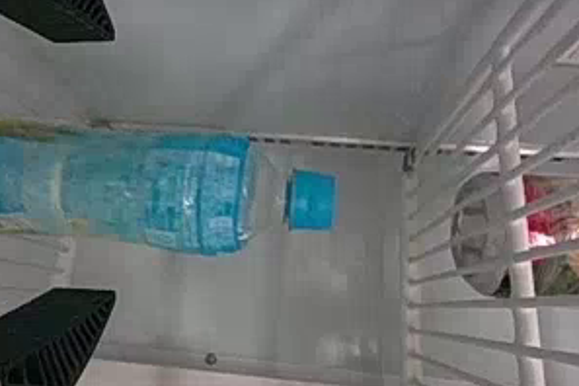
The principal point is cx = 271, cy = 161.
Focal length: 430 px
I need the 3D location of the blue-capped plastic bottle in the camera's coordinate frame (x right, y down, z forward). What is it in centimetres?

(-4.1, 1.5, 19.7)

